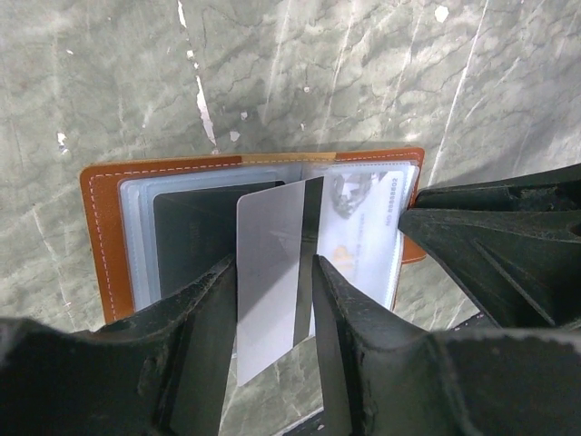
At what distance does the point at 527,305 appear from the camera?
0.15 metres

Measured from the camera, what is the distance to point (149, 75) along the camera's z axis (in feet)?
0.39

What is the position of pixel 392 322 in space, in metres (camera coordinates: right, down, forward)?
(0.023, 0.023, 0.080)

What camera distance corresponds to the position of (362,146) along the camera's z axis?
17.1 centimetres

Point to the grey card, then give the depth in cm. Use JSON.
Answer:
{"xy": [268, 272], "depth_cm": 15.2}

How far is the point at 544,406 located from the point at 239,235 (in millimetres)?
112

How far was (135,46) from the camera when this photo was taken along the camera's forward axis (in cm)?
11.4

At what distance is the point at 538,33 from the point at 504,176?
8.4cm

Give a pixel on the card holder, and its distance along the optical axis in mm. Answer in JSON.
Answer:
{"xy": [98, 236], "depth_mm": 127}

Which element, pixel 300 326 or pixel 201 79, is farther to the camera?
pixel 300 326

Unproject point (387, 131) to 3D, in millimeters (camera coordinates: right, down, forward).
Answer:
(48, -44, 174)

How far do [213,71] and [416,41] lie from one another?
0.10 m

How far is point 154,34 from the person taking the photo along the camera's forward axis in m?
0.12

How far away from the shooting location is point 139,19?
112 millimetres

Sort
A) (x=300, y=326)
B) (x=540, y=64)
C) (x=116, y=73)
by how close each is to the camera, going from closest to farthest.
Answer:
(x=116, y=73) → (x=300, y=326) → (x=540, y=64)

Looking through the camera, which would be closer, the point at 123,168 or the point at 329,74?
the point at 123,168

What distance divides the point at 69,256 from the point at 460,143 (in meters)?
0.20

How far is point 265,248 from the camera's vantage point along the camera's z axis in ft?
0.48

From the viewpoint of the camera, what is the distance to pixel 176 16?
0.12m
